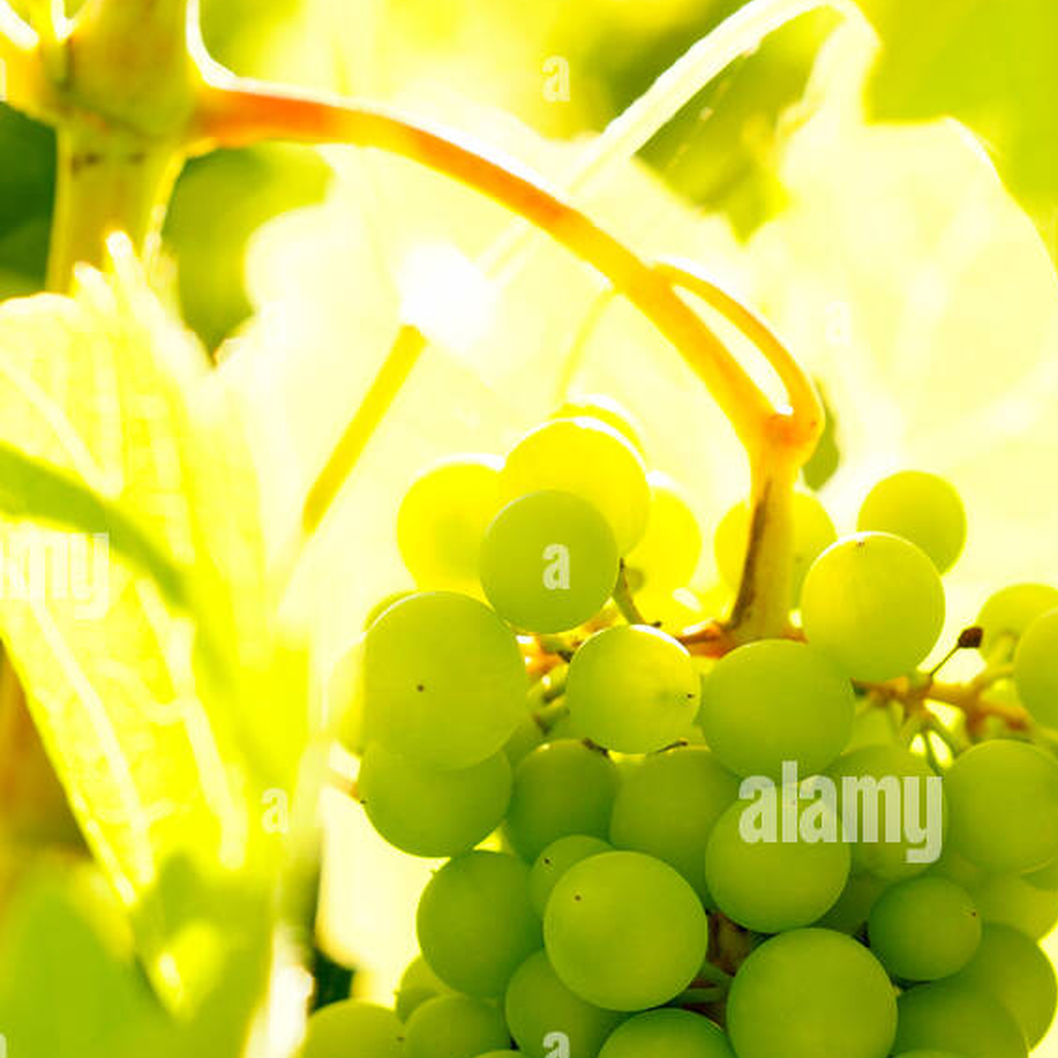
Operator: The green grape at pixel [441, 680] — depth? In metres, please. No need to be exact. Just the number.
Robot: 0.27
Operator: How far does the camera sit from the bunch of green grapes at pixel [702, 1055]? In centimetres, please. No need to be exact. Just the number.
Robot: 28
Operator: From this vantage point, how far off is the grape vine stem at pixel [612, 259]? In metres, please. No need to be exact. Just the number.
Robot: 0.29
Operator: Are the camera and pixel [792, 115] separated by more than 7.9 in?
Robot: yes
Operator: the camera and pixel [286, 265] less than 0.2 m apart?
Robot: no
